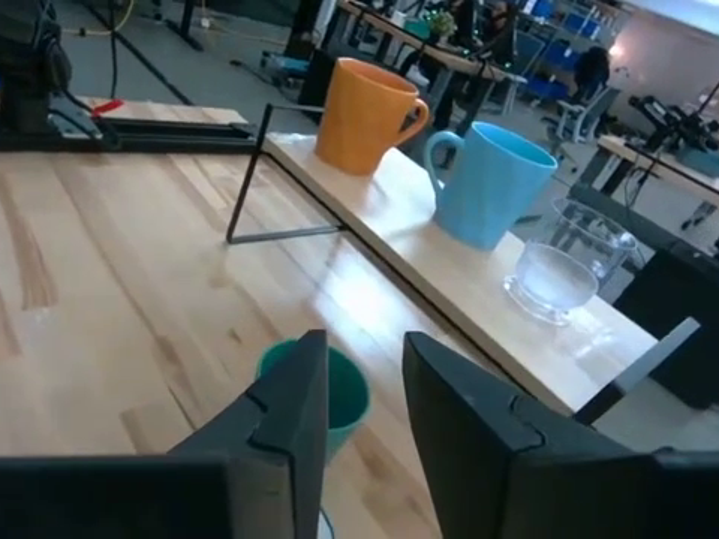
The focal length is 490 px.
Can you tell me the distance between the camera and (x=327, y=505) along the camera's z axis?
36.9 cm

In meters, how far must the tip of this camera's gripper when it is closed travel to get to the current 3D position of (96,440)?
0.313

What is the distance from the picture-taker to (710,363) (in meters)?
2.378

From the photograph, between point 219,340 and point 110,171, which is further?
point 110,171

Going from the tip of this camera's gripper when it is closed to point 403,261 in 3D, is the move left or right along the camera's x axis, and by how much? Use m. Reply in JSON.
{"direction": "right", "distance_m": 0.032}

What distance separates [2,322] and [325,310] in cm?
31.0

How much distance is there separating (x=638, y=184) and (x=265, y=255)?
2976 millimetres

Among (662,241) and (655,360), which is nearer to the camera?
(655,360)

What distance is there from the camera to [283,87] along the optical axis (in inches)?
156.68

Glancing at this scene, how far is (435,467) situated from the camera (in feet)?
0.291

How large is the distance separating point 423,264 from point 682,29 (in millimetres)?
5499

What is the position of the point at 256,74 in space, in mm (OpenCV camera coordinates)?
(-857, -1628, 4002)

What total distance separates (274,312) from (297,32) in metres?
4.434

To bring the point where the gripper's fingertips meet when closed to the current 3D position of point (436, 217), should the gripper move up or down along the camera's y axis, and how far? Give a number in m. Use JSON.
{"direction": "up", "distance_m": 0.070}

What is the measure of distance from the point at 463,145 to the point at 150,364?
34.1 centimetres

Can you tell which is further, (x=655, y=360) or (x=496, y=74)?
(x=496, y=74)

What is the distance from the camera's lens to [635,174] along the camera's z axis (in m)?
3.042

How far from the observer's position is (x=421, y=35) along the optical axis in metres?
3.431

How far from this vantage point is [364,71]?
0.521 m

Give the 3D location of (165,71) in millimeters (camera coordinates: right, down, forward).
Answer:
(-1348, -1379, 3294)

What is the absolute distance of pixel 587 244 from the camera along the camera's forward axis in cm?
40.2

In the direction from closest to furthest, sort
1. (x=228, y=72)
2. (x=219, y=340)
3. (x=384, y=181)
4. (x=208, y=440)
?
(x=208, y=440) → (x=219, y=340) → (x=384, y=181) → (x=228, y=72)

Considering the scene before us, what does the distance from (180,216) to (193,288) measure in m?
0.135

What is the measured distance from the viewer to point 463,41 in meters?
3.458

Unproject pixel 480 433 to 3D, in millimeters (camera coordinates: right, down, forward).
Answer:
(17, 23, 70)

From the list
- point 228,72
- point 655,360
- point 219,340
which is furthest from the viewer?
point 228,72

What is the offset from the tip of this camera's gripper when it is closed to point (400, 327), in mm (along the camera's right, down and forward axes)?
(44, 51, 481)
